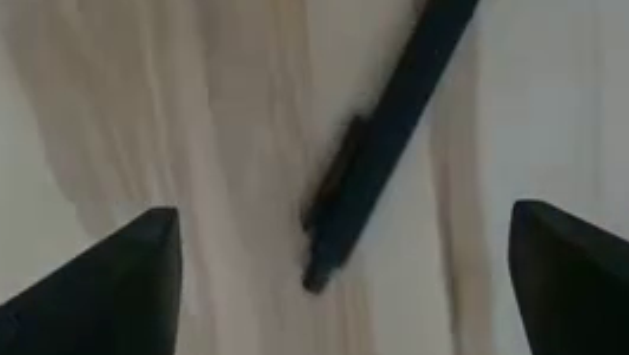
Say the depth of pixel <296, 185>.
About 17.9 centimeters.
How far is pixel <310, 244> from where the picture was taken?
I'd say 18.6 centimeters.
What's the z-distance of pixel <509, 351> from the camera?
21.1 centimeters.
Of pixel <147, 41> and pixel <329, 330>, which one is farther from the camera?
Pixel <329, 330> is further.
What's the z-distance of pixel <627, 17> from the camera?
Roughly 17.7 centimeters from the viewpoint.
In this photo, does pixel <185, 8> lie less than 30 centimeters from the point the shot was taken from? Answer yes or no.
yes
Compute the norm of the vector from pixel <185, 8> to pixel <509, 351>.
Around 12.5 centimeters.
